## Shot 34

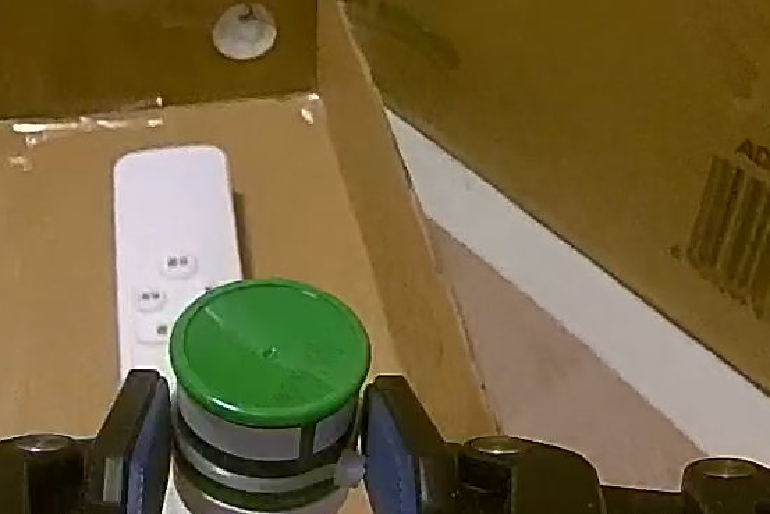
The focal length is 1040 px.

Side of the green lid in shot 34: left.
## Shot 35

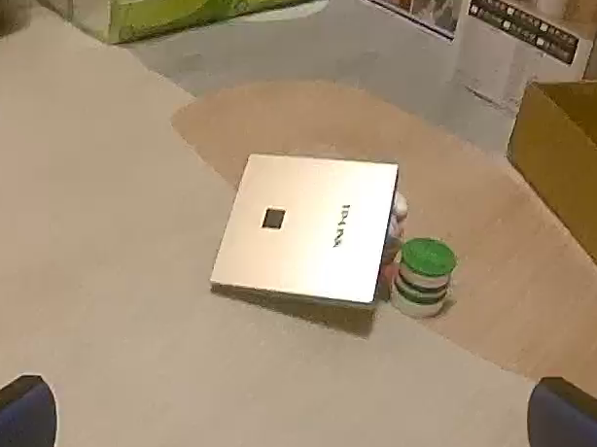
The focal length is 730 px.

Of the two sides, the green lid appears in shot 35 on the right.
